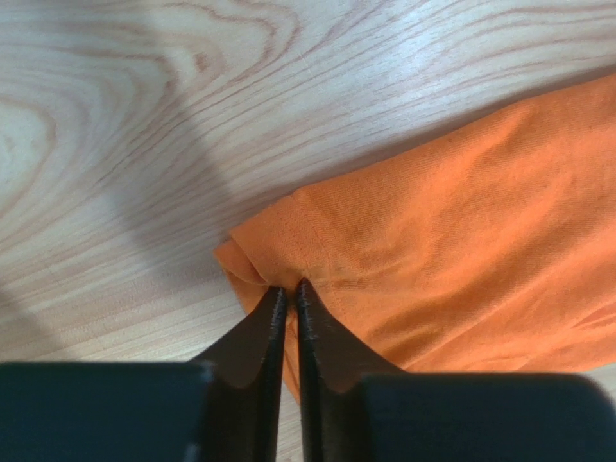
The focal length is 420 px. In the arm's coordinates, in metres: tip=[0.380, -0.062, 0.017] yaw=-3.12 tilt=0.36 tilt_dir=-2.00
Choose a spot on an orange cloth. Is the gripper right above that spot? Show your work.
Orange cloth: pixel (494, 252)
Where the gripper would land: (289, 280)
Offset right in the picture ~ 0.080 m
Offset up in the picture ~ 0.005 m
Picture right, in the arm's axes = (cos(yaw), sin(yaw)) = (cos(-3.12), sin(-3.12)) = (-1.000, -0.022)
Picture up, in the arm's axes = (-sin(yaw), cos(yaw)) = (0.022, -1.000)
Move = offset right * picture right + offset up * picture up = 0.080 * (-1.000, -0.022) + 0.005 * (0.022, -1.000) = (-0.080, -0.007) m
Goal = tip + move = (0.380, -0.062) + (-0.080, -0.007) = (0.300, -0.069) m
Distance to move = sqrt((-0.080)**2 + (-0.007)**2) = 0.080 m
Lined up (within 0.02 m)? 0.080 >= 0.02, so no
